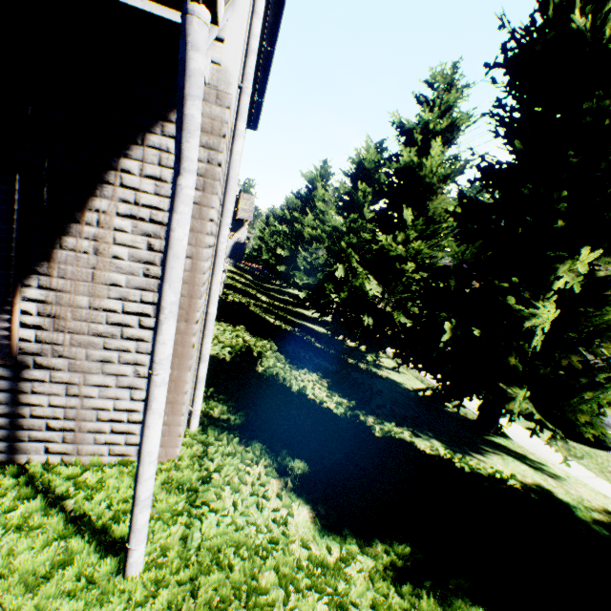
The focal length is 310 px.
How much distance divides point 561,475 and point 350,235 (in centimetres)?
1273

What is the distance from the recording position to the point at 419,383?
11.6 metres

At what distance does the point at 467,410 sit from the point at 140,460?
1023 cm

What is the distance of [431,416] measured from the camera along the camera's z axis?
7.20 metres

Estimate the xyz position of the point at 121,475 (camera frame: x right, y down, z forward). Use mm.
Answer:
(-1619, 1501, 2691)

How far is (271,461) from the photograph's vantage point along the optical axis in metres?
3.52

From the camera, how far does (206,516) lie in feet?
8.42

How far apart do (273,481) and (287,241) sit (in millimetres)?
29864

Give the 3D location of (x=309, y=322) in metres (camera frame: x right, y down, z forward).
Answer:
(0.25, 0.97, 17.70)

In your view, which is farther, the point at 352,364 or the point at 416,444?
the point at 352,364

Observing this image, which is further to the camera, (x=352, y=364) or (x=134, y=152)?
(x=352, y=364)

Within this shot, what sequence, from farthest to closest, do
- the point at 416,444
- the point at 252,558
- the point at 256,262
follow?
the point at 256,262 > the point at 416,444 > the point at 252,558

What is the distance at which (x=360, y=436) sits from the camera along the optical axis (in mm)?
4938

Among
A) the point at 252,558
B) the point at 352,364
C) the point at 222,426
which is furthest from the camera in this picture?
the point at 352,364

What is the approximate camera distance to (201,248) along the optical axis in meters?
2.73

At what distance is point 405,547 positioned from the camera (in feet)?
9.85

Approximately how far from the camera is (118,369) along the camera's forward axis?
9.09ft

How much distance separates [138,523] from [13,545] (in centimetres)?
89

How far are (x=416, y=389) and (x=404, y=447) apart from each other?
6.58 ft

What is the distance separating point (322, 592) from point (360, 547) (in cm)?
69

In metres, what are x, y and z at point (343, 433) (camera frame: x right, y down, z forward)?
(0.58, 1.96, 4.67)

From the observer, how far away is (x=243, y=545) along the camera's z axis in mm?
2414

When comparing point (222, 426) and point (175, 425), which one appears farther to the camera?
point (222, 426)
